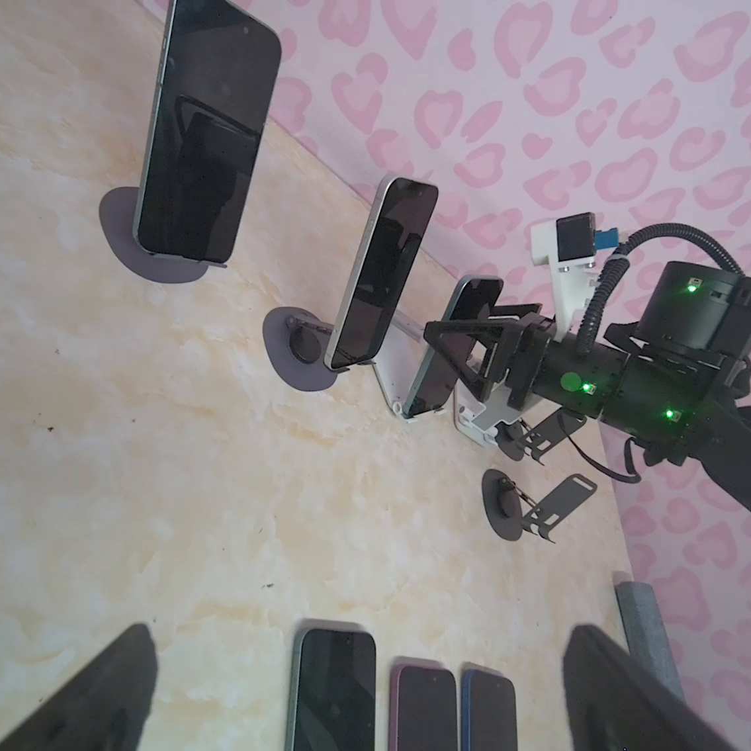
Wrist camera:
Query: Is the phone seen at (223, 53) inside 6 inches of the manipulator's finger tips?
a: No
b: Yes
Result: a
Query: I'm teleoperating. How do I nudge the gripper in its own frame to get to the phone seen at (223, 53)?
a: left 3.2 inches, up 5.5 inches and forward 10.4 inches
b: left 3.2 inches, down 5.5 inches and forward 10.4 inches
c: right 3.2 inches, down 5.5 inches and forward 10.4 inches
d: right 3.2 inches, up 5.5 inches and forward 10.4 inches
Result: a
